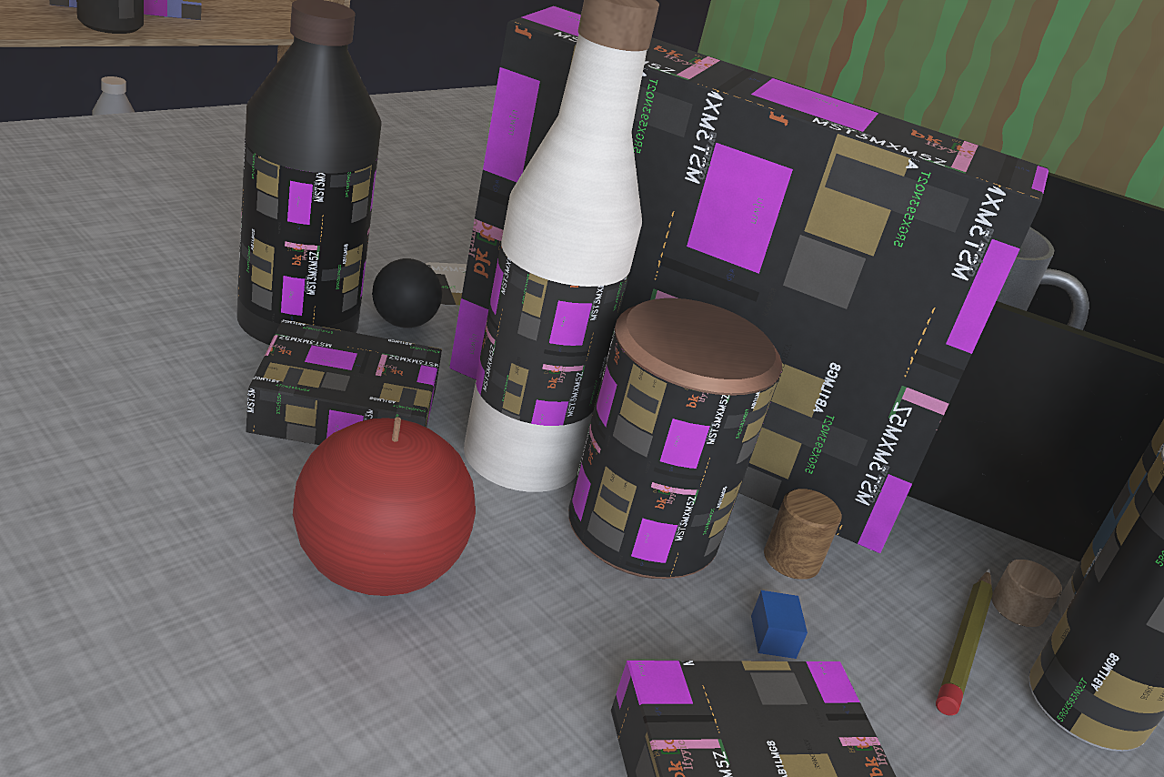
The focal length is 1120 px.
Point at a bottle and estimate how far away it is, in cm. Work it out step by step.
Position in the image: (307, 181)
Edge pixels: (244, 169), (374, 176)
Apparent size = √((374 − 244)² + (176 − 169)²) = 130 px
Real size ≈ 6.5 cm
Depth = focal length × real size ÷ apparent size = 1120 × 6.5 ÷ 130 = 56.0 cm
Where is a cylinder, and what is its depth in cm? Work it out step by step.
Position in the image: (1026, 592)
Edge pixels: (1011, 621), (1041, 565)
Apparent size = √((1041 − 1011)² + (621 − 565)²) = 64 px
Real size ≈ 3.1 cm
Depth = focal length × real size ÷ apparent size = 1120 × 3.1 ÷ 64 = 54.2 cm
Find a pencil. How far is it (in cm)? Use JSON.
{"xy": [965, 647], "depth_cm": 50.2}
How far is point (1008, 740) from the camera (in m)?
0.472
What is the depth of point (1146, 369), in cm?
53.6
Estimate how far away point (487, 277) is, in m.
0.587
